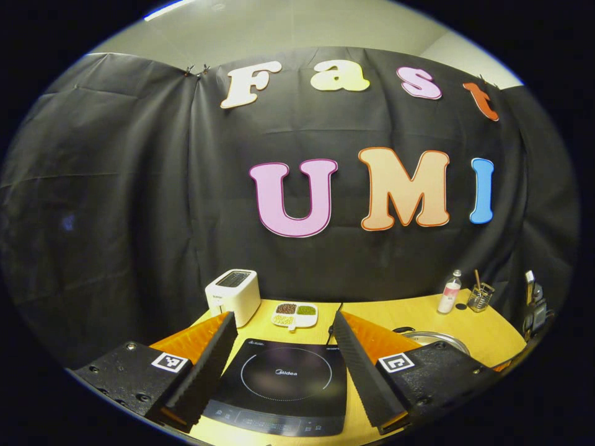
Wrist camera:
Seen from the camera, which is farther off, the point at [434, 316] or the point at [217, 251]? The farther one is the point at [217, 251].
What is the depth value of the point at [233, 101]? Around 66.2 cm.
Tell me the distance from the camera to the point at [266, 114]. About 64.5 cm from the camera.
